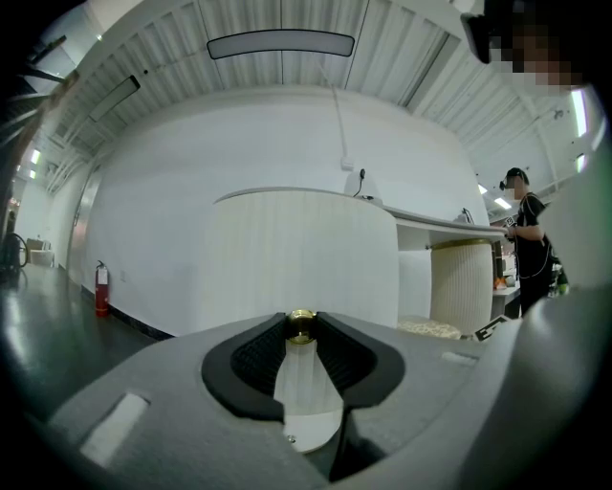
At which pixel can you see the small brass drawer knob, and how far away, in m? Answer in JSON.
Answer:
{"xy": [300, 323], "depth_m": 0.101}

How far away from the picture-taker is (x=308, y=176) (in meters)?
0.90

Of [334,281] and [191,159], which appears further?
[191,159]

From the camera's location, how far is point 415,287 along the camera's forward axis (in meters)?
0.82

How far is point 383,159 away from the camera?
97.9 cm

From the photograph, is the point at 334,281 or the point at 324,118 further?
the point at 324,118

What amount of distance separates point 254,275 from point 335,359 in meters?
0.09

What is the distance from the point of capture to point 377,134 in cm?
103.7

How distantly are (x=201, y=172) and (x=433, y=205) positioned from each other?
1830 millimetres

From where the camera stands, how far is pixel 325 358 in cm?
9.2

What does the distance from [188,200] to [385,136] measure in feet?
5.57

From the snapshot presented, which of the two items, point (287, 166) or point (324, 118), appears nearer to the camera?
point (287, 166)

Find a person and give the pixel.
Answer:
[529, 254]

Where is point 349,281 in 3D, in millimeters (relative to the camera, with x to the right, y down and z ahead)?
(42, 37, 132)

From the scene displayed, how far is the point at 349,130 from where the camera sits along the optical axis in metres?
1.02

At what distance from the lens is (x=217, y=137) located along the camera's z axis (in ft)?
3.07

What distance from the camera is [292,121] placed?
1001 mm

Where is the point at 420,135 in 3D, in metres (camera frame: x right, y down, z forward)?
(1.276, -1.190, 1.121)

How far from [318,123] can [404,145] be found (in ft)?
2.71
